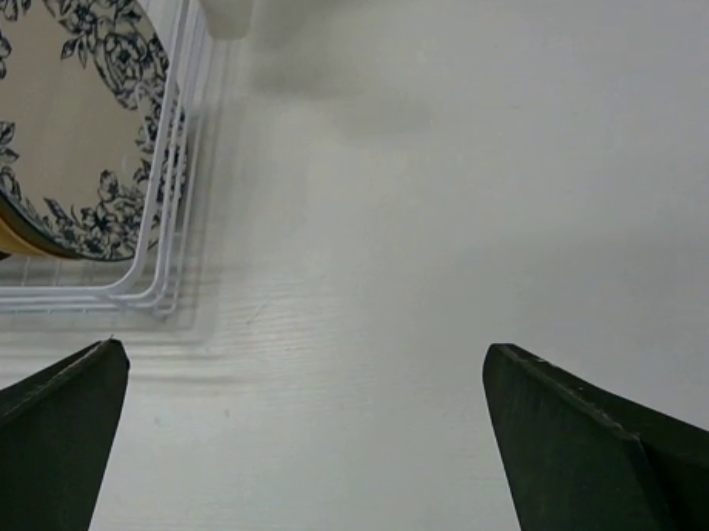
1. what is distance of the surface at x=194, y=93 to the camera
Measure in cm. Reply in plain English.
The surface at x=194, y=93 appears at a camera distance of 54 centimeters.
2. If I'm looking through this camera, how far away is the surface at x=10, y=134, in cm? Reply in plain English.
The surface at x=10, y=134 has a depth from the camera of 34 centimeters.
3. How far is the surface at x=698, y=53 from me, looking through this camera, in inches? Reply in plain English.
The distance from the camera to the surface at x=698, y=53 is 19 inches.
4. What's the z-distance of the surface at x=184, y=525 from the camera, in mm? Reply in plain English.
From the lens, the surface at x=184, y=525 is about 393 millimeters away.
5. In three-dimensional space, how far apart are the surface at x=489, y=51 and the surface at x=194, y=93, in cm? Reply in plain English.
The surface at x=489, y=51 and the surface at x=194, y=93 are 26 centimeters apart.
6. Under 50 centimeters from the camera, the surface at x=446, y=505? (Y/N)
Y
